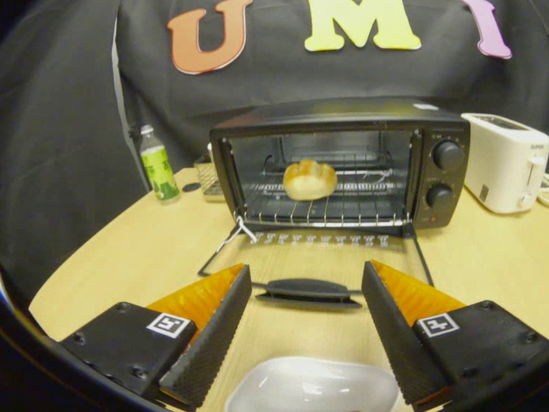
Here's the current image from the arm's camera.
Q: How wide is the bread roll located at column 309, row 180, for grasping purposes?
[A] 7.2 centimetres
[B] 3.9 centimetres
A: [A]
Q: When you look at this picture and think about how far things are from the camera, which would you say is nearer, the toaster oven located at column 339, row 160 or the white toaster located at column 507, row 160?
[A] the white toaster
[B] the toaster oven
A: [A]
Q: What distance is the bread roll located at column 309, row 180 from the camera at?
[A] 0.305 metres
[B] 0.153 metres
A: [A]
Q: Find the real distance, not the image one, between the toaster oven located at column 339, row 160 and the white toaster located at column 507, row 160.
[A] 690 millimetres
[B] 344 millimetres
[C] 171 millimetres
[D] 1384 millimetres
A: [B]
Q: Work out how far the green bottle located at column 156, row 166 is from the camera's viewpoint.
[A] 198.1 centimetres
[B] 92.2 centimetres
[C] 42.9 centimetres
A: [C]
